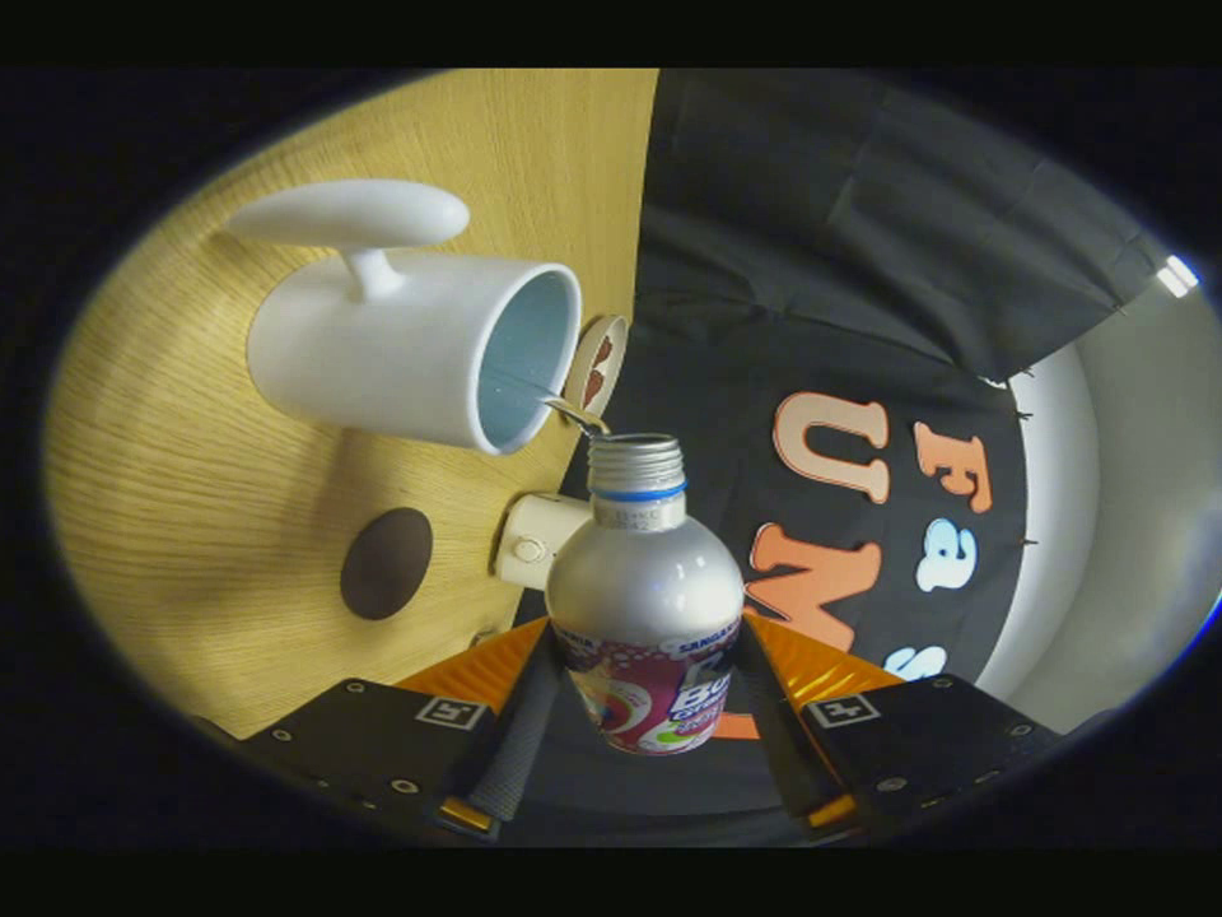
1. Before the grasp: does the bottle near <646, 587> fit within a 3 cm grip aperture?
No
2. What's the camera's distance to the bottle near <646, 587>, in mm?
108 mm
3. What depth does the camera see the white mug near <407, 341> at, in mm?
88 mm
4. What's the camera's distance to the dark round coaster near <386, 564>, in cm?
25.1 cm
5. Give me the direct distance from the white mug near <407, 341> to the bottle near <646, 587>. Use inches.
3.8 in
